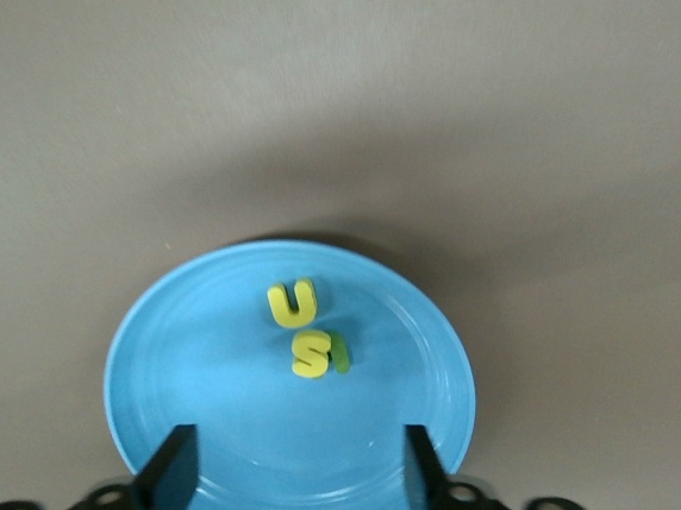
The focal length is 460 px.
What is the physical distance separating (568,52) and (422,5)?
0.230 ft

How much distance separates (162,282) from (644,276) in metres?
0.248

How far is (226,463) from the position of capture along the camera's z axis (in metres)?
0.274

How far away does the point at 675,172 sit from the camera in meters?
0.229

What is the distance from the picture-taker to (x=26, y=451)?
0.282 m

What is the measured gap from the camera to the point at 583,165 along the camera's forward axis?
8.98 inches

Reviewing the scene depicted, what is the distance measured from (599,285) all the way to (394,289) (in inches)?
4.42

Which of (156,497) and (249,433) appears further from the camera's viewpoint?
(249,433)

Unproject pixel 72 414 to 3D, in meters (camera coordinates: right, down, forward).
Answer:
(-0.164, 0.097, 0.273)

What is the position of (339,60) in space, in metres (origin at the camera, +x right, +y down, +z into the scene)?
(0.000, -0.090, 0.214)

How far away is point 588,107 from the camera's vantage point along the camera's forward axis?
0.722 feet

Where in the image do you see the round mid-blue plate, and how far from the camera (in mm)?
(160, 335), 247 mm

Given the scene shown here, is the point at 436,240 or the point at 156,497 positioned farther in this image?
the point at 436,240

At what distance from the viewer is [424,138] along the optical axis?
22.4cm

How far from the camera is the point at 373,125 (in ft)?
0.730

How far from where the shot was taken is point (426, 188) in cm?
23.2

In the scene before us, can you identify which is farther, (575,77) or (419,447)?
(575,77)

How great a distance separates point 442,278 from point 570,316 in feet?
0.247
